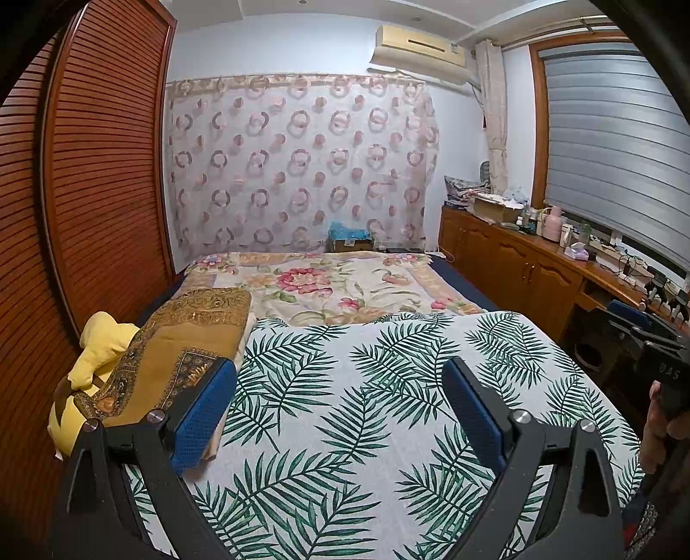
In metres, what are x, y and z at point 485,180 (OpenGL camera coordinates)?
(1.350, 1.011, -2.024)

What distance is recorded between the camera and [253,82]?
150.6 centimetres

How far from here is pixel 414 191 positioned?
209.9cm

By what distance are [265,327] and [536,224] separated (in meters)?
1.974

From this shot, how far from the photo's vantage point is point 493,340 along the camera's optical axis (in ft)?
1.304

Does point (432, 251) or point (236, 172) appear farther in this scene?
point (432, 251)

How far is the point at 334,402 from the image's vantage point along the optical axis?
0.294 meters

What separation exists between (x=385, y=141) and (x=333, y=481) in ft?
7.269

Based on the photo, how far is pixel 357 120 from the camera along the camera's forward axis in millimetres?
1792

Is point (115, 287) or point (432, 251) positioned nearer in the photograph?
point (115, 287)

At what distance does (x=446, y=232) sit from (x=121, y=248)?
2346mm

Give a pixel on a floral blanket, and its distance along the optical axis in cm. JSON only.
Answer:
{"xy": [341, 289], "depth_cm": 116.8}

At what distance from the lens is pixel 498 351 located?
0.372 metres

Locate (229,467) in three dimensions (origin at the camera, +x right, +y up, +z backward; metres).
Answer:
(-0.106, -0.172, -0.202)

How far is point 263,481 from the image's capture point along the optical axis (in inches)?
7.67

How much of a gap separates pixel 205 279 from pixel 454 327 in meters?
1.077

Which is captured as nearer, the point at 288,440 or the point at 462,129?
the point at 288,440

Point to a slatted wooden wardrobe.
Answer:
(99,181)

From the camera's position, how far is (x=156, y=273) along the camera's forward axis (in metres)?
0.996
